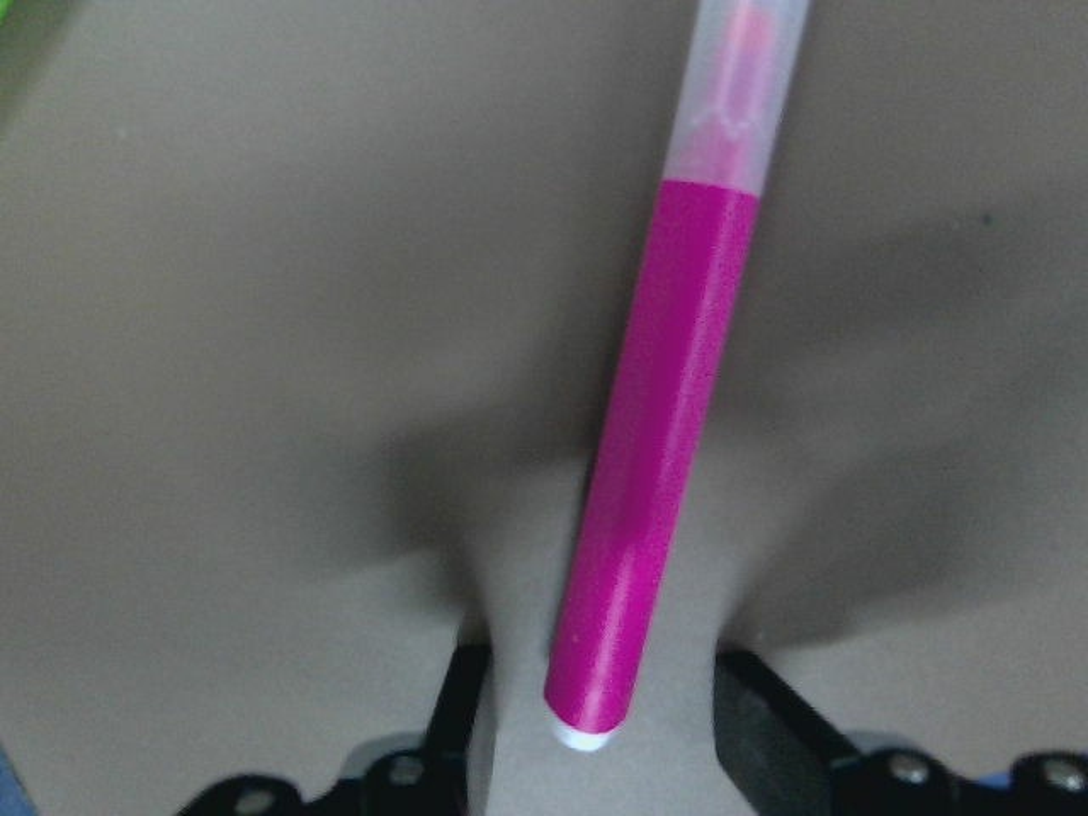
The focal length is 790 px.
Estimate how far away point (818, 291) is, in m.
0.129
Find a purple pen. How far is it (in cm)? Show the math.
Position in the image: (745, 41)
Opposite edges: (621, 357), (713, 380)
Span in the image = √((713 - 621)² + (380 - 357)²) = 95 px
Actual span ≈ 1.5 cm
Distance = focal length · actual span / span in the image = 790 · 1.5 / 95 = 12.5 cm
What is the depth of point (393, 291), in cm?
13.5
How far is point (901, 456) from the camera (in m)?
0.134
